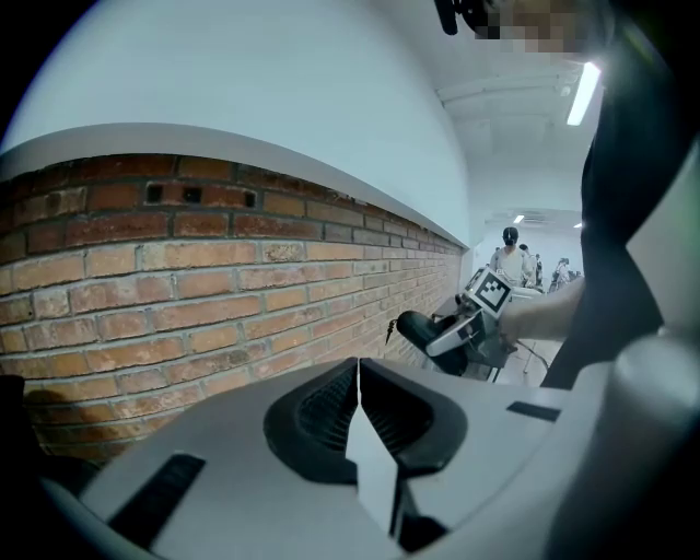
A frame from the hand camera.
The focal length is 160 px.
Between the spot at column 469, row 336 and the spot at column 272, row 248, the greater distance from the camera belongs to the spot at column 272, row 248.
The spot at column 469, row 336 lies at a distance from the spot at column 478, row 183 of about 124.7 in.
The spot at column 260, row 240 appears at a camera distance of 13.4 in.
Between the spot at column 387, row 155 and the spot at column 478, row 183, the more distant from the lens is the spot at column 478, row 183.
Measured in 3D, the distance from the spot at column 265, row 356 to the spot at column 387, row 155 is 25.7 in.
The spot at column 265, row 356 has a depth from the camera of 14.5 in.
